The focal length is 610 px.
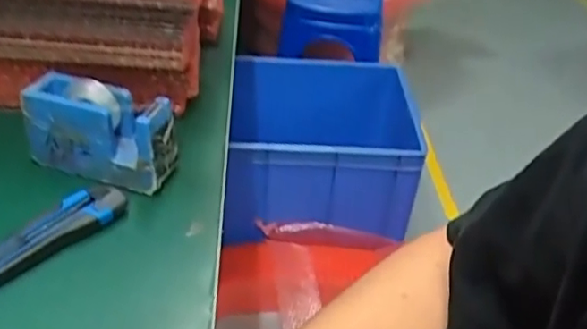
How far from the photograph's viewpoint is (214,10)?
81.7cm

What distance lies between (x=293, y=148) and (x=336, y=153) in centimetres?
8.7

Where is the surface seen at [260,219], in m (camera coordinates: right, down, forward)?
(-0.073, 0.122, 1.356)

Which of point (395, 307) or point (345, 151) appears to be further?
point (345, 151)

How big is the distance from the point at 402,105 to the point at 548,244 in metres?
1.41

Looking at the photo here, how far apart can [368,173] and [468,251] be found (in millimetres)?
998

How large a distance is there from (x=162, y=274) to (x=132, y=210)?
0.08 metres

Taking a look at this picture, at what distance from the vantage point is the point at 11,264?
46.7 cm

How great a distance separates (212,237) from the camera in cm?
51.2

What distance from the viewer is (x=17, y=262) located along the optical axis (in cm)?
47.1

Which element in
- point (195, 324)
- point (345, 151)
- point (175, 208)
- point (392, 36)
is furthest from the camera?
point (392, 36)

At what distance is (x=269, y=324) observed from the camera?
49.30 inches

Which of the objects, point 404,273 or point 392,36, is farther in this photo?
point 392,36

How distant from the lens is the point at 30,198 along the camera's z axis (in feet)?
1.90

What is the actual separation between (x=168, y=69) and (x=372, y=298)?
1.251 ft

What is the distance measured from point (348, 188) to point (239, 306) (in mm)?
346

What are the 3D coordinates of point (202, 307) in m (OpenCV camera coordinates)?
(-0.067, 0.106, 0.453)

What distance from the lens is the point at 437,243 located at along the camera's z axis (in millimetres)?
361

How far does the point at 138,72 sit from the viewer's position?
643mm

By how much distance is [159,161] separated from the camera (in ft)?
1.79

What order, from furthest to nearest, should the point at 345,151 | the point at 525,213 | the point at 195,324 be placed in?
the point at 345,151
the point at 195,324
the point at 525,213

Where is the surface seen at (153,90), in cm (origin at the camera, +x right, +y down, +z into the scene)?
(-15.0, -7.9, 65.3)

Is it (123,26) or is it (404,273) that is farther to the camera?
(123,26)
